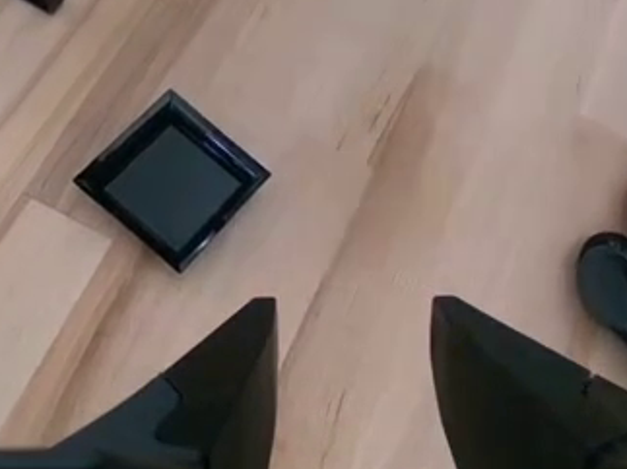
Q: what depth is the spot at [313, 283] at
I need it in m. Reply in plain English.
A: The range from the camera to the spot at [313, 283] is 0.296m.
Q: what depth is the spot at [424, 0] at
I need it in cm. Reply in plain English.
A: Seen from the camera, the spot at [424, 0] lies at a depth of 35.3cm.
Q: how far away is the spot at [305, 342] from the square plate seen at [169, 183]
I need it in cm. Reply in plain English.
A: The square plate seen at [169, 183] and the spot at [305, 342] sit about 9.6cm from each other.
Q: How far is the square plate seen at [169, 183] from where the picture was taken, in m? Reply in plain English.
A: The depth of the square plate seen at [169, 183] is 0.287m.
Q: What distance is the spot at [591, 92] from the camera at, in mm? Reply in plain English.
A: The spot at [591, 92] appears at a camera distance of 360mm.
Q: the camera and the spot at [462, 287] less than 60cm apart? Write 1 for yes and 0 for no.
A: 1
